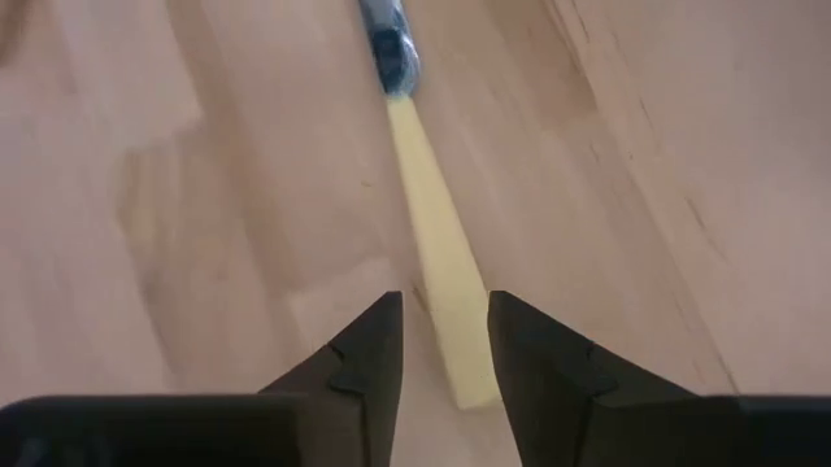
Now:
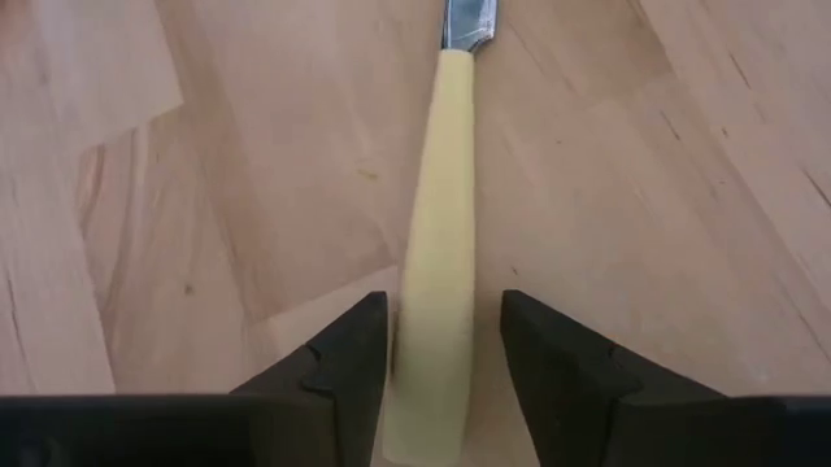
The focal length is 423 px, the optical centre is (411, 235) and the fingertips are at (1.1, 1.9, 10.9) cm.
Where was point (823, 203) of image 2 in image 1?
[694, 226]
